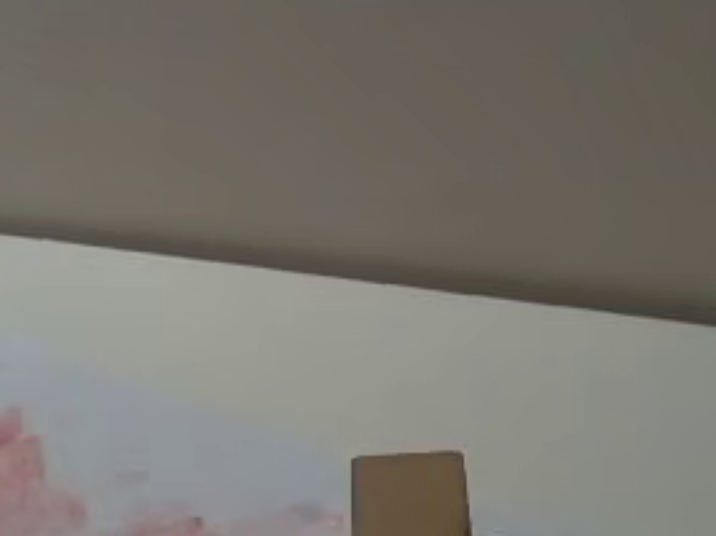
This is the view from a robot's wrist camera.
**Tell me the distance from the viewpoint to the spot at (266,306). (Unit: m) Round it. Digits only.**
0.41

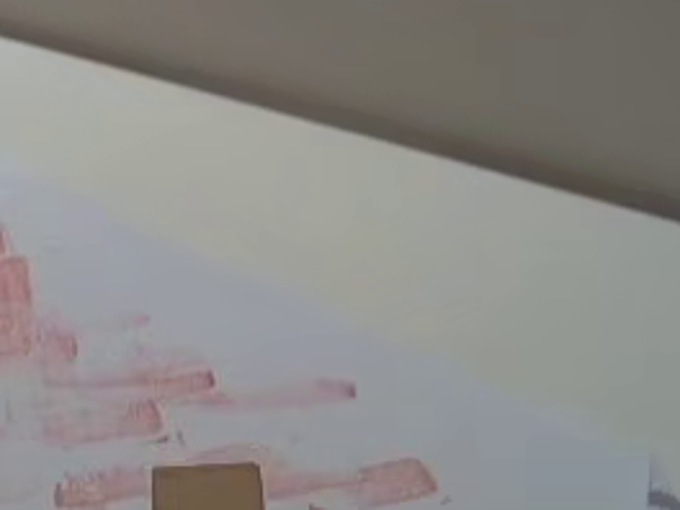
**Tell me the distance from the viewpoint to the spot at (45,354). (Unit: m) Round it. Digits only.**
0.29

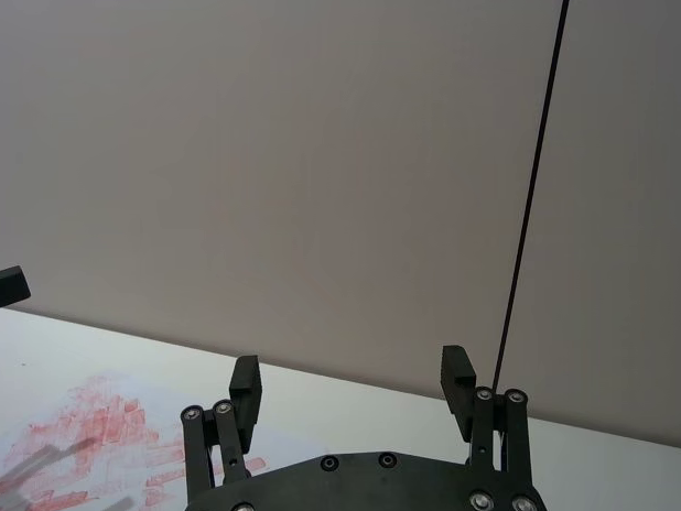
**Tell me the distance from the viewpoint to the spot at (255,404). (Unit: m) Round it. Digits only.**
0.15

